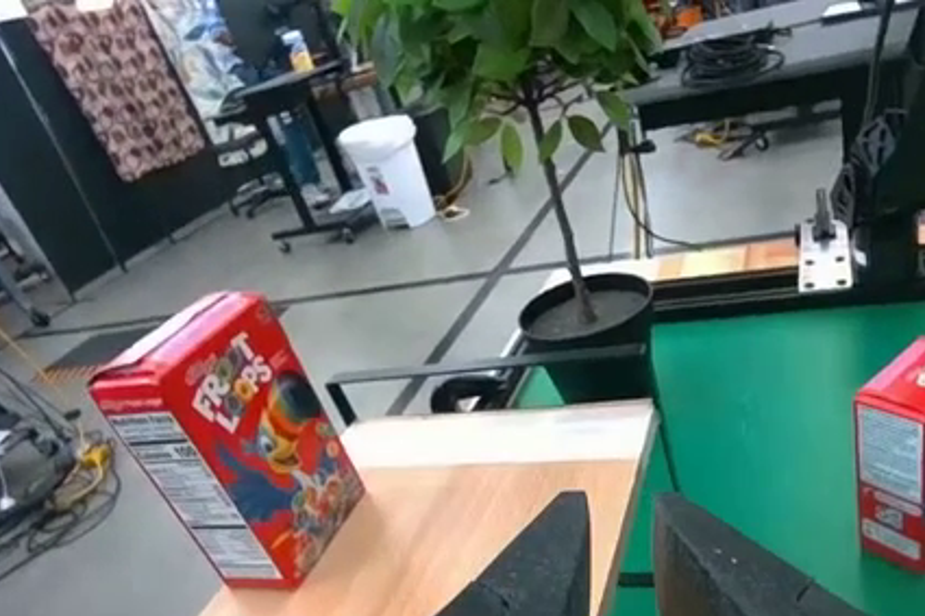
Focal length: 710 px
More than 4 cm wide: is that true of the red box located at column 205, row 399? Answer yes or no.
=> yes
Longest visible extent of the red box located at column 205, row 399?
=> Estimated 12.6 cm.
camera to the red box located at column 205, row 399 distance pls
=> Roughly 28.8 cm from the viewpoint.
